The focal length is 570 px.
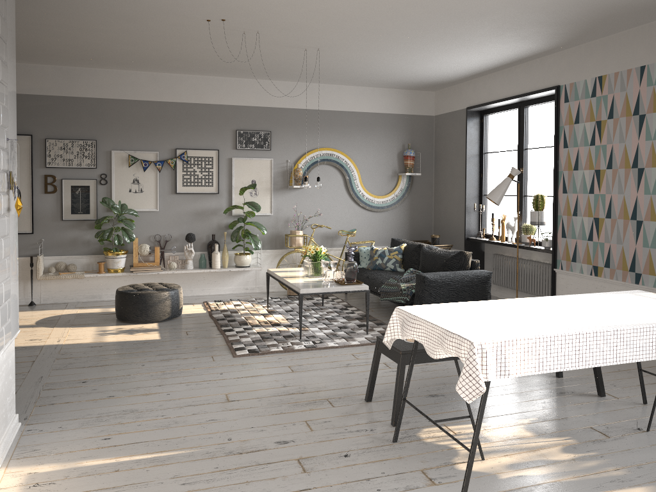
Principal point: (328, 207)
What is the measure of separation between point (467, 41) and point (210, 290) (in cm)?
463

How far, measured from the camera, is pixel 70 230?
7.24m

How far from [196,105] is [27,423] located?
4.99 meters

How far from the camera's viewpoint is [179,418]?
11.9 ft

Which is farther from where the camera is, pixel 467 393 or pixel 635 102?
pixel 635 102

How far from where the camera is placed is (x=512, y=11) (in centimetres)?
485

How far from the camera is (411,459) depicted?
3094 millimetres

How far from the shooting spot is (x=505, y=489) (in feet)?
9.13

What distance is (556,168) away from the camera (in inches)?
247

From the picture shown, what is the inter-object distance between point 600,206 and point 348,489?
4194 mm

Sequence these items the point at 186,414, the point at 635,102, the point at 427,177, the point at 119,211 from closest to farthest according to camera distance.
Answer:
1. the point at 186,414
2. the point at 635,102
3. the point at 119,211
4. the point at 427,177

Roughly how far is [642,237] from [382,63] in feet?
11.3

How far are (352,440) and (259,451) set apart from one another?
0.54m

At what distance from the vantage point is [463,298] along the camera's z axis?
5976mm

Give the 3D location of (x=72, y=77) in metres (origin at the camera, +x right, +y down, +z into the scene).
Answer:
(-3.24, -1.64, 7.19)

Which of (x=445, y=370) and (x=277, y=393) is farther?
(x=445, y=370)

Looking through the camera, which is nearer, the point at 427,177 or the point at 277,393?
the point at 277,393

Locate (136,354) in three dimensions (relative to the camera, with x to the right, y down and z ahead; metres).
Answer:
(-1.69, 1.30, 5.00)

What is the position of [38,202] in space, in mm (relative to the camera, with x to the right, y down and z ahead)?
(-3631, -65, 7115)

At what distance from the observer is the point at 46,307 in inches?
272

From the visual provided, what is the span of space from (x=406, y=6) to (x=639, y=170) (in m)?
2.67

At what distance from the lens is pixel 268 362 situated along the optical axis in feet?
15.7

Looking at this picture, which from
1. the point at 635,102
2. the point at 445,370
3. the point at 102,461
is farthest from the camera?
the point at 635,102
